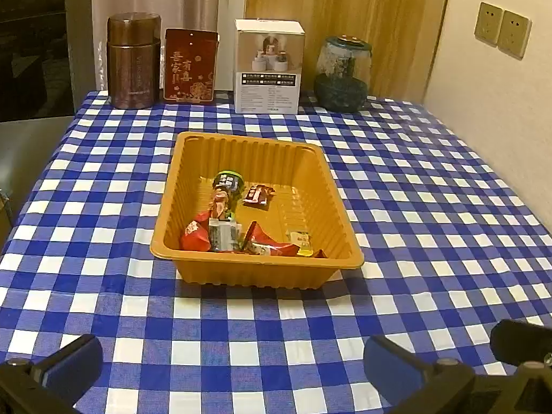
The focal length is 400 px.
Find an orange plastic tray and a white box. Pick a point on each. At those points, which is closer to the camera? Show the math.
Orange plastic tray: pixel (308, 202), depth ~ 55.7 cm
White box: pixel (269, 48), depth ~ 72.1 cm
Compare the depths: 55.7 < 72.1
Answer: orange plastic tray
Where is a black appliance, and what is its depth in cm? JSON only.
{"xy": [28, 50], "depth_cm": 83.4}
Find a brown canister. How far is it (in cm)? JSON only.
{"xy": [132, 34], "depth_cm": 70.2}
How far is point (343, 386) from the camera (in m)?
0.346
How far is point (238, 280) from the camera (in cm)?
42.6
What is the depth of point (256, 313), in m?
0.412
